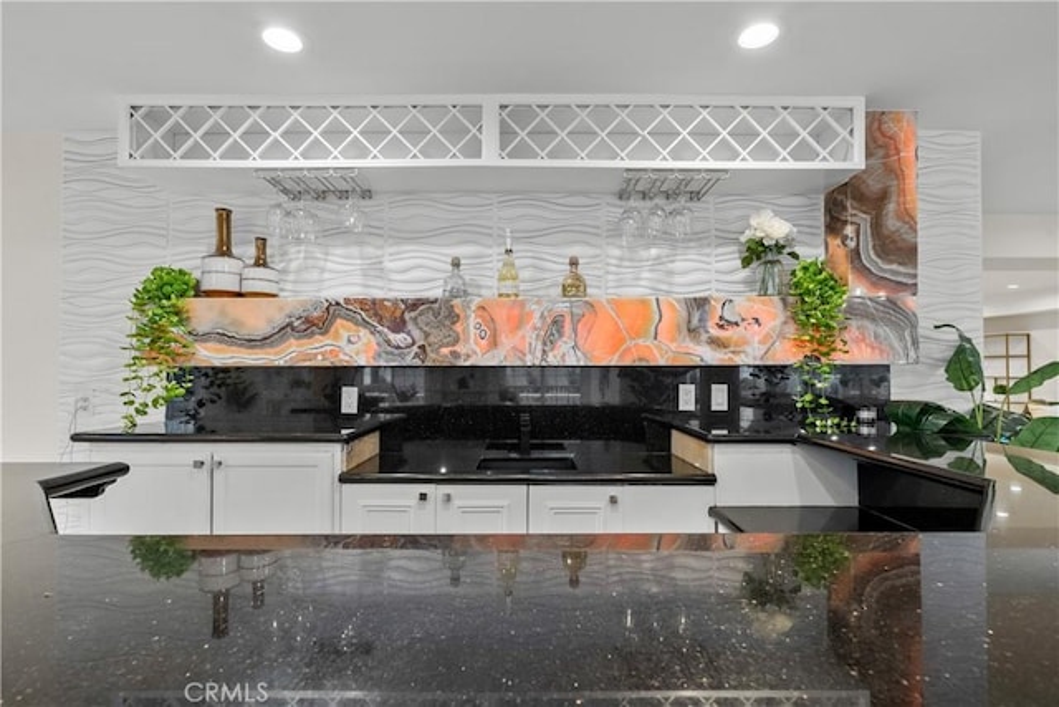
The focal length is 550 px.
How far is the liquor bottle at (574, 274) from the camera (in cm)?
275.4
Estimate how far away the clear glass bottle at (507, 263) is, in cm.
277.1
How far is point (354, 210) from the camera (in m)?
2.659
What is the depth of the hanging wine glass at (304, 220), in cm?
265.8
